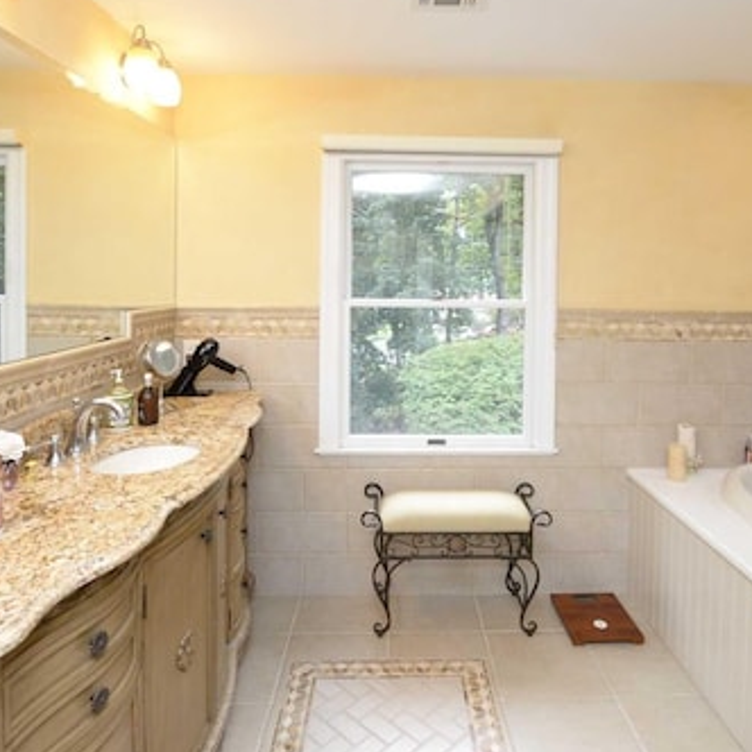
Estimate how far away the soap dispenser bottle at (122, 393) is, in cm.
222.1
